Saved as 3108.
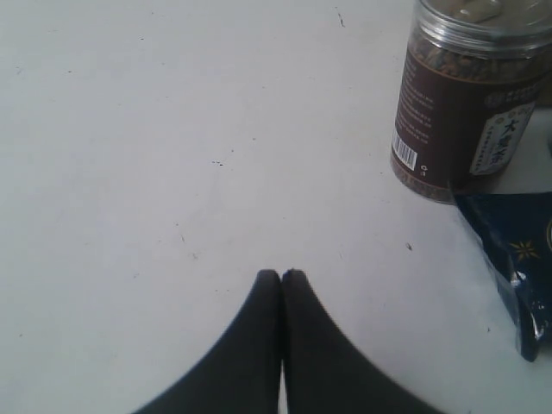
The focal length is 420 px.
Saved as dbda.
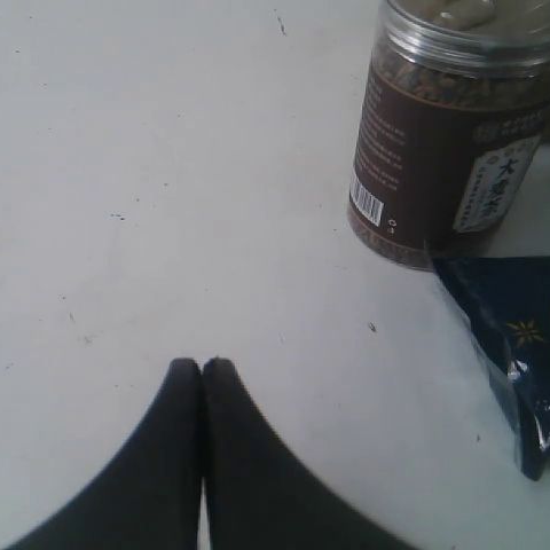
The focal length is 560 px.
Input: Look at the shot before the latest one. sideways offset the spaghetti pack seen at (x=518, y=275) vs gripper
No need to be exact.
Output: right by 5in
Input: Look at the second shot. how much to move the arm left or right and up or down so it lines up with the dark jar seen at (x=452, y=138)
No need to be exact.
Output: right by 4in and up by 1in
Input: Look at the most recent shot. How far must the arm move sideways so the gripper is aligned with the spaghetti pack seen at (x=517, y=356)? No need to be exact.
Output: right by 5in
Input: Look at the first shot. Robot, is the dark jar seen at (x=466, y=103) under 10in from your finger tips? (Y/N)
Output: Y
